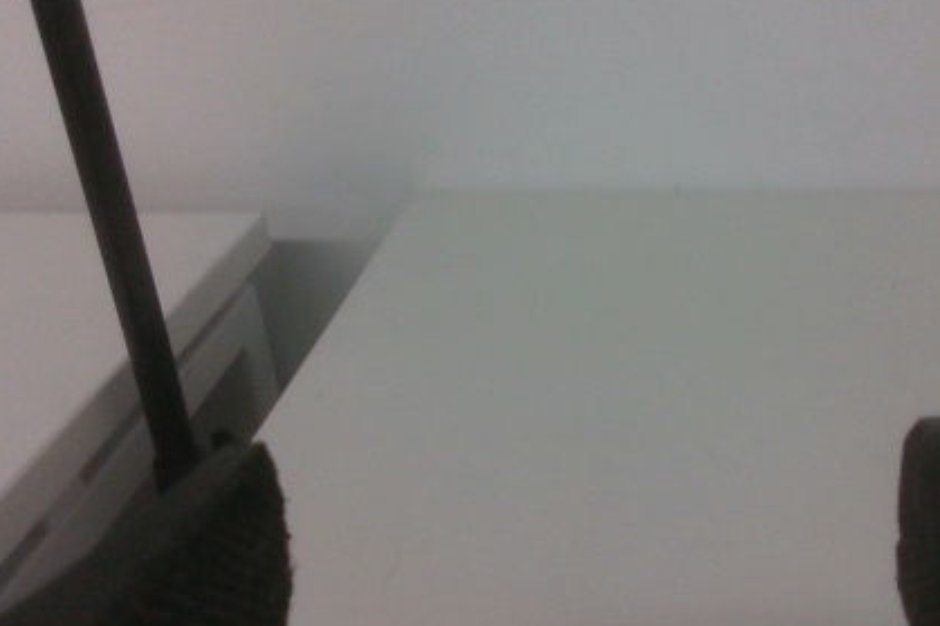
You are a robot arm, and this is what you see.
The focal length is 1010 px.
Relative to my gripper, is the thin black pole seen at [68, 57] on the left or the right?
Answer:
Left, judging by the image.
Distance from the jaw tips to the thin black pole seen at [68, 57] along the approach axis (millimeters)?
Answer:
That'd be 319 millimeters.
